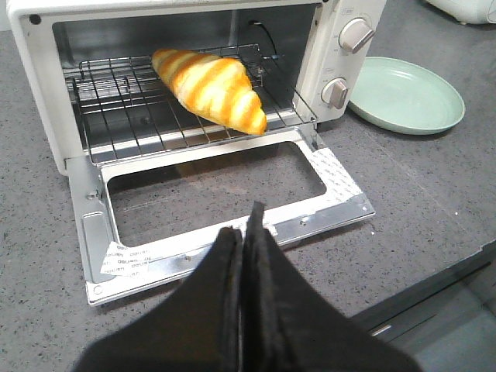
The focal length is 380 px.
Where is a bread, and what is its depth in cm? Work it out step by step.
Position in the image: (211, 84)
Edge pixels: (201, 116), (220, 57)
Size in the image = √((220 - 201)² + (116 - 57)²) = 62 px
True size ≈ 6.5 cm
Distance from the camera = focal length · true size / size in the image = 380 · 6.5 / 62 = 39.8 cm
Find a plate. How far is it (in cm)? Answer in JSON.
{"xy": [398, 96], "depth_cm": 62.1}
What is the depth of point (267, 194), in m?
0.444
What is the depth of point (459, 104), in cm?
59.8
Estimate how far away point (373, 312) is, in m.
0.371
